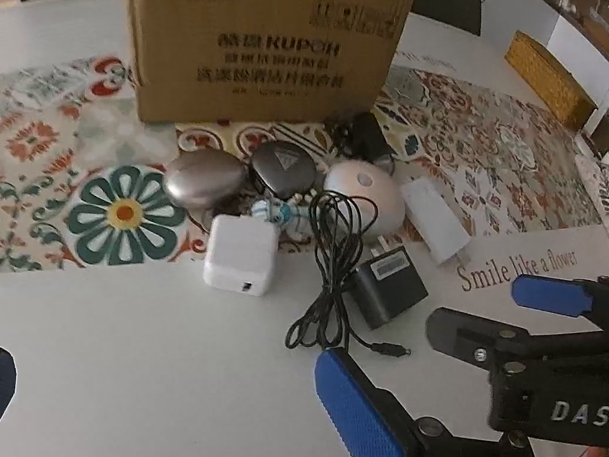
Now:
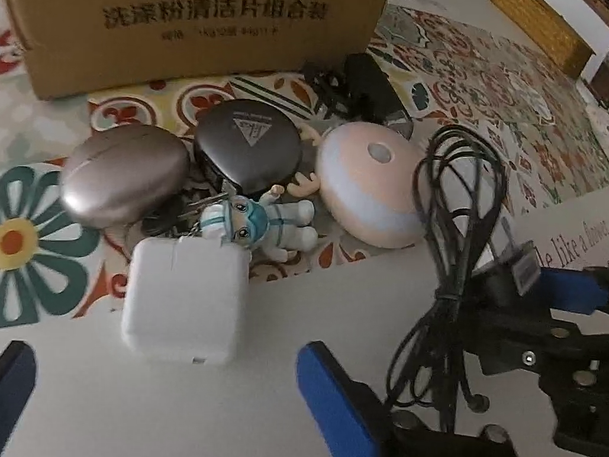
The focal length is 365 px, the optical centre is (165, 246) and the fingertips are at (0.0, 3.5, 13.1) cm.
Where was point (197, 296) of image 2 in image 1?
[250, 250]
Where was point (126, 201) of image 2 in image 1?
[206, 195]
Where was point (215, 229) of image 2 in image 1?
[260, 215]
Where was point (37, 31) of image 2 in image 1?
[151, 75]
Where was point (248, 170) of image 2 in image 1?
[282, 184]
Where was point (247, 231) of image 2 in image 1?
[279, 218]
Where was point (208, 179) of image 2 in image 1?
[256, 188]
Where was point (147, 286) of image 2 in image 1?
[221, 242]
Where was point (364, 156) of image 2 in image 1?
[354, 181]
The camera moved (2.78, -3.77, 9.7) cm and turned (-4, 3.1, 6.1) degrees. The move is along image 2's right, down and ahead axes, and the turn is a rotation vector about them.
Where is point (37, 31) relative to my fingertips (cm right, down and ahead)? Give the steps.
Same point in image 1: (151, 75)
Lens distortion: too large to triangulate
Depth ≈ 15.7 cm
Right of the camera ≈ -6.7 cm
Down from the camera ≈ -11.2 cm
From the fingertips = (right, down, depth) - fingertips = (-6.7, -11.2, 15.7) - (0.0, 3.5, 13.1) = (-6.7, -14.7, 2.6) cm
Between the fingers? no
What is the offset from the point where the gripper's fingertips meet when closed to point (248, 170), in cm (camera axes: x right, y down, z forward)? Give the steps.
Same point in image 1: (282, 184)
Lens distortion: too large to triangulate
Depth ≈ 15.6 cm
Right of the camera ≈ 3.7 cm
Down from the camera ≈ -3.4 cm
From the fingertips = (right, down, depth) - fingertips = (3.7, -3.4, 15.6) - (0.0, 3.5, 13.1) = (3.7, -6.9, 2.5) cm
Between the fingers? no
